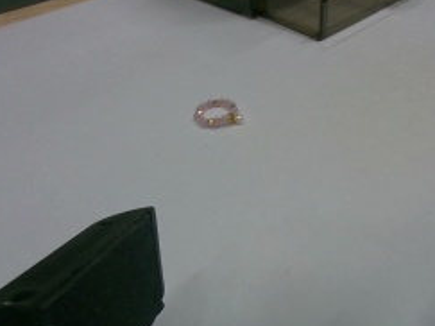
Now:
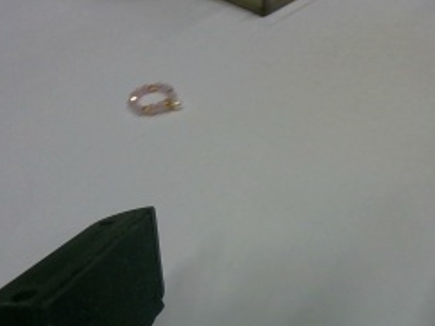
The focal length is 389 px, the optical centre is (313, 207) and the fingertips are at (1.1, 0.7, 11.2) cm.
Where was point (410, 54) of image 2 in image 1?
out of view
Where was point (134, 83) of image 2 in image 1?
[200, 98]
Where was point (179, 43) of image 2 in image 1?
[242, 63]
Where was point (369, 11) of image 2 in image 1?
[422, 37]
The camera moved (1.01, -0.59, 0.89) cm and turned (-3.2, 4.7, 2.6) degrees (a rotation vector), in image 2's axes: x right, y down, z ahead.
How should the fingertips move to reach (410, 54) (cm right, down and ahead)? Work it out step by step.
Same point in image 1: out of view, so can't triangulate
Depth ≈ 25.7 cm
Right of the camera = (x − centre x) × depth / focal length = (410 − 313) × 25.7 / 389 = 6.4 cm
Down from the camera = (y − centre y) × depth / focal length = (54 − 207) × 25.7 / 389 = -10.1 cm
Offset = (right, down, depth) − fingertips = (6.4, -10.1, 25.7) − (1.1, 0.7, 11.2) = (5.3, -10.8, 14.5) cm
Would closing now pinch that exact spot? no
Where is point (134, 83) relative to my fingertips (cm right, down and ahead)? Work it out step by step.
Same point in image 1: (200, 98)
Lens distortion: small
Corrected for the turn = (200, 98) rotated by (3.2, -4.7, -2.6) degrees = (157, 77)
Shift in x = 157 − 134 = 23 px
Pixels from centre = 157 − 313 = -156 px
Depth = (focal length × move right − pixels from centre × move ahead) / shift = (389 × 1.01 − (-156) × 0.89) / 23 = (392.89 − (-138.84)) / 23 = 531.73 / 23 = 23.1 cm
Right of the camera = (x − centre x) × depth / focal length = (134 − 313) × 23.1 / 389 = -10.6 cm
Down from the camera = (y − centre y) × depth / focal length = (83 − 207) × 23.1 / 389 = -7.4 cm
Offset = (right, down, depth) − fingertips = (-10.6, -7.4, 23.1) − (1.1, 0.7, 11.2) = (-11.7, -8.1, 11.9) cm
Would closing now pinch that exact spot? no
